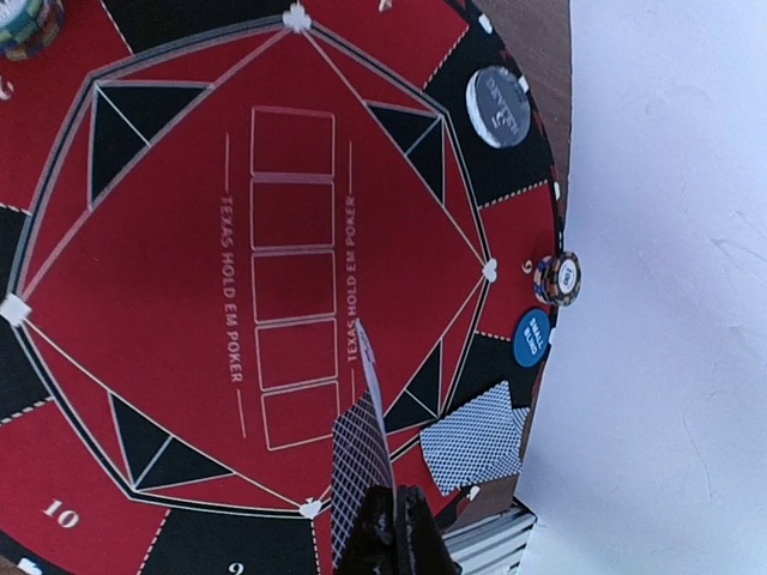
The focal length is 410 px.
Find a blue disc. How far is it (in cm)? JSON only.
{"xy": [531, 338], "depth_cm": 31.8}
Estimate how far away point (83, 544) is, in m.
0.149
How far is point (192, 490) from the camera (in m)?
0.186
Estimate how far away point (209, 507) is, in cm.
19.2
